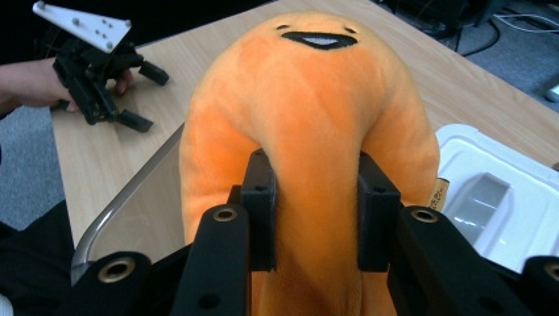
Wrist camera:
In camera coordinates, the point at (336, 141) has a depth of 8.4 cm.
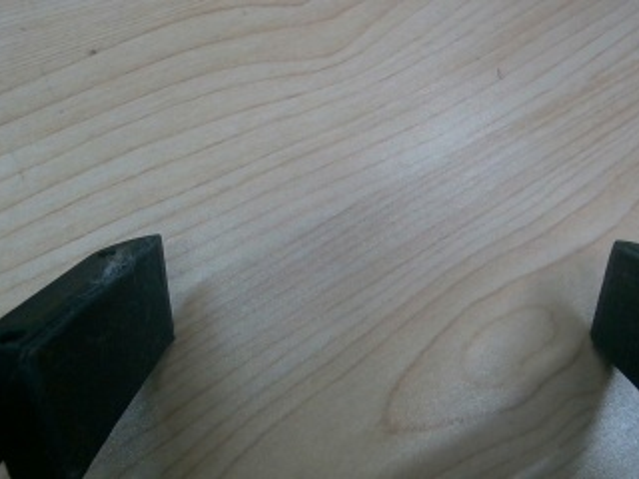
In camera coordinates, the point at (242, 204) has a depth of 11.2 cm.
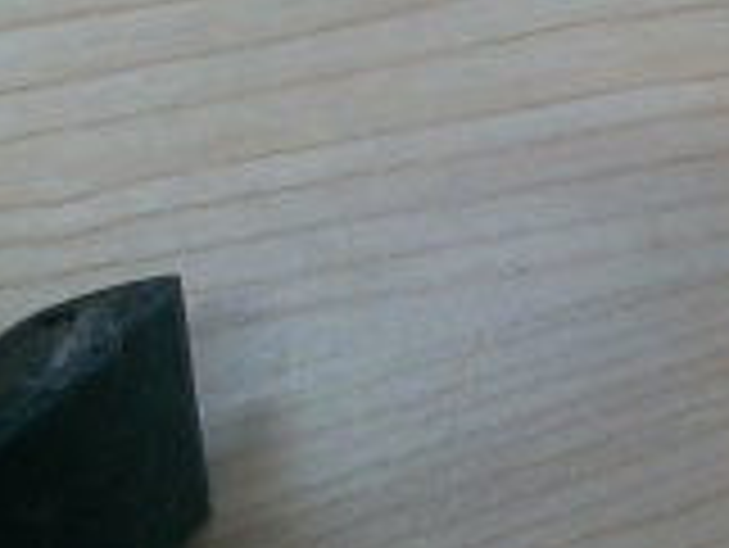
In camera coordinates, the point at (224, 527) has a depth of 10.2 cm.
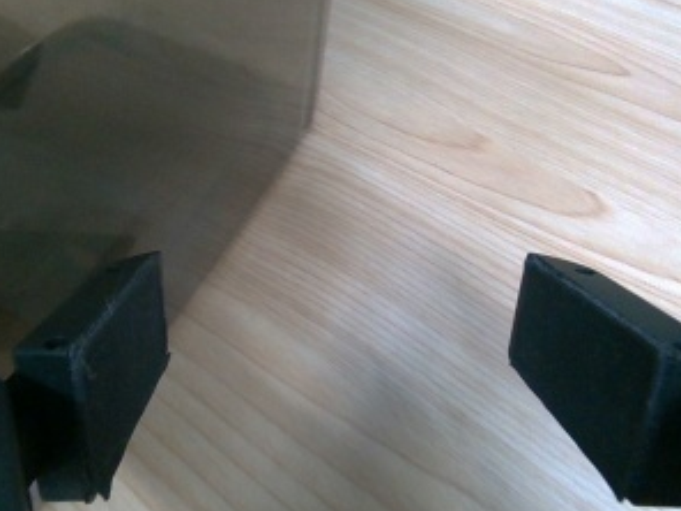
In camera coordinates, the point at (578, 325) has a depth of 8.6 cm.
